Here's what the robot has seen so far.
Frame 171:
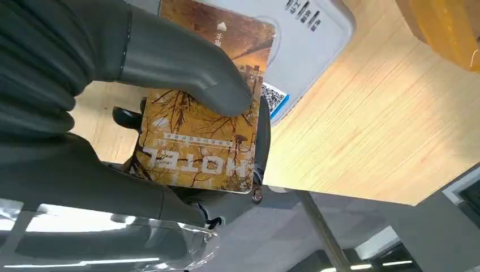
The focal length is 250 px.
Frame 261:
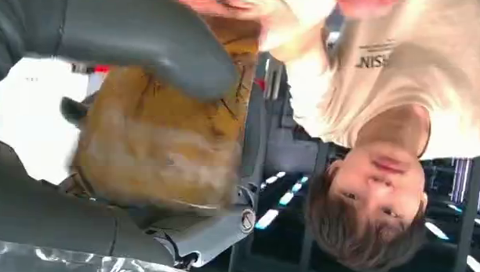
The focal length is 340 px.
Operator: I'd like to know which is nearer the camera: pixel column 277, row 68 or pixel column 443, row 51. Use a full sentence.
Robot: Checking pixel column 277, row 68 against pixel column 443, row 51, the one with less depth is pixel column 443, row 51.
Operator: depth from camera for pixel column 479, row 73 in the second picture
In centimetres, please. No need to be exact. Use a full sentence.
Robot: The photo places pixel column 479, row 73 in the second picture at a depth of 61cm.
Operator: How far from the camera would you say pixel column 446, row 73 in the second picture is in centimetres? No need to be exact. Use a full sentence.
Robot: The distance from the camera to pixel column 446, row 73 in the second picture is 61cm.
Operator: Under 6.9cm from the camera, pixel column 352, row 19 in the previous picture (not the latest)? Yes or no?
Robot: no
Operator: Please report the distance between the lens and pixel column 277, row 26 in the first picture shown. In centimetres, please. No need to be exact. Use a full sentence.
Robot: The camera sees pixel column 277, row 26 in the first picture shown at a depth of 11cm.
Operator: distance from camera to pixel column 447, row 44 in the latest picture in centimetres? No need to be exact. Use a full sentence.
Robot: In camera coordinates, pixel column 447, row 44 in the latest picture has a depth of 62cm.
